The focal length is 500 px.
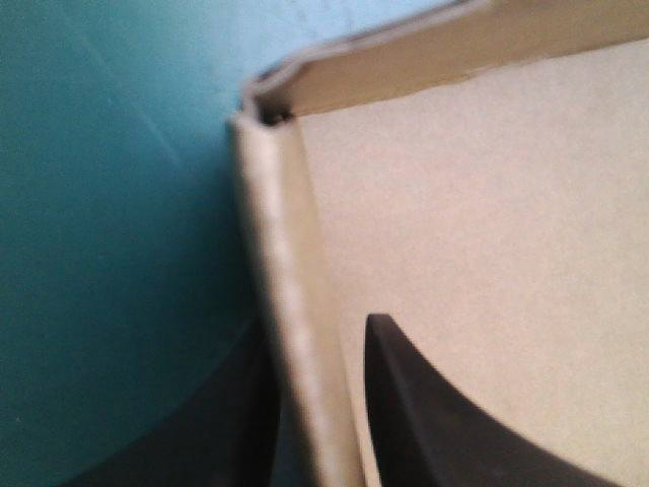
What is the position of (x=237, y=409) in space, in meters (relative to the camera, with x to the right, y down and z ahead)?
(-0.013, 0.029, 0.077)

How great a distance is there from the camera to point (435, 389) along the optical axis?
83 millimetres

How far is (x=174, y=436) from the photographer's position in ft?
0.229

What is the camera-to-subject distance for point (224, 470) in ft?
0.200

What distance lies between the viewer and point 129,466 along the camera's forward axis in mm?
63

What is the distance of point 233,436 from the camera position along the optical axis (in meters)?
0.070

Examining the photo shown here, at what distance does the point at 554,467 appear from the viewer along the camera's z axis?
6.1 cm

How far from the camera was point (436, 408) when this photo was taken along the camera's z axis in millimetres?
77

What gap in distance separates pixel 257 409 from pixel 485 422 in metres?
0.035

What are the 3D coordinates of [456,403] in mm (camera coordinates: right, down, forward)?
(21, 29, 79)

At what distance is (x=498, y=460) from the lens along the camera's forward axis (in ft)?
0.207

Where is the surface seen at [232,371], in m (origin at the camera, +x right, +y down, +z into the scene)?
(-0.015, 0.027, 0.089)

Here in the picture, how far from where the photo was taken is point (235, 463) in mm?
63

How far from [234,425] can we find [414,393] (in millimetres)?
29
